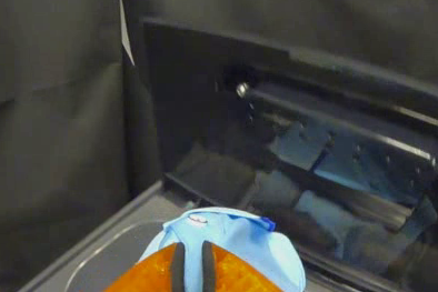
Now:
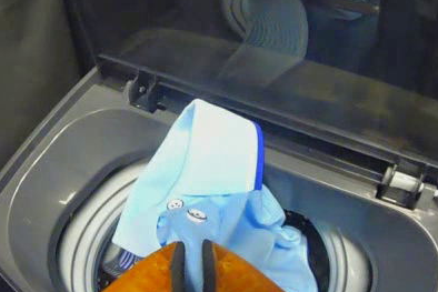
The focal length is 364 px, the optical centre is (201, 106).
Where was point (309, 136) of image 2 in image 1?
[329, 271]
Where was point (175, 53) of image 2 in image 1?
[235, 191]
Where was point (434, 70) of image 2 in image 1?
[435, 243]
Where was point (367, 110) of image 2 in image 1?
[382, 253]
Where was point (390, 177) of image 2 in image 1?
out of view
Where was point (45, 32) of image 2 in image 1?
[100, 107]
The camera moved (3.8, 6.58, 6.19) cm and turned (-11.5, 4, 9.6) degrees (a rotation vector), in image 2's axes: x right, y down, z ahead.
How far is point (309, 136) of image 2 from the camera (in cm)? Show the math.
Match in image 1: (329, 271)
Lens distortion: too large to triangulate
Depth ≈ 27.4 cm
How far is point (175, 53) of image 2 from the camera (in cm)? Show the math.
Match in image 1: (235, 191)
Lens distortion: too large to triangulate
Depth ≈ 27.8 cm
